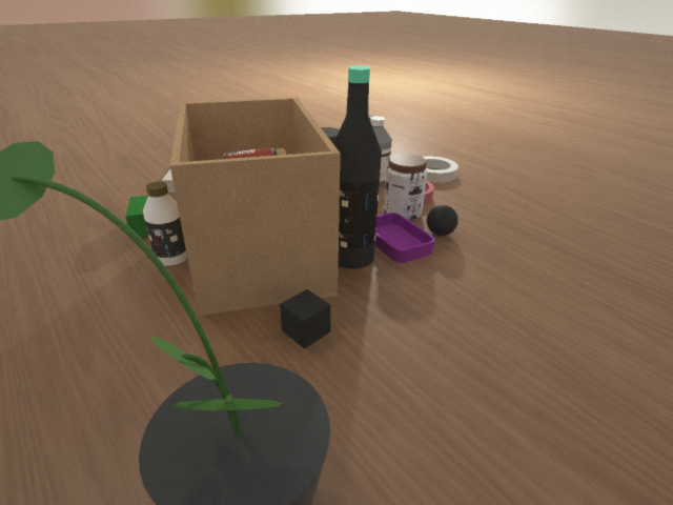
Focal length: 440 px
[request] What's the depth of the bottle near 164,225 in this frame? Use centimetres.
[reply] Close to 68.8 cm.
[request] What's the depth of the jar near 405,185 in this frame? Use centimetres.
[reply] Close to 82.4 cm.
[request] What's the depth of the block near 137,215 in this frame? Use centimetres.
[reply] Close to 77.7 cm.
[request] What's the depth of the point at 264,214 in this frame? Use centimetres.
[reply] Close to 56.5 cm.
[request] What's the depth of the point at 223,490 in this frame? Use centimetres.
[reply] Close to 28.8 cm.
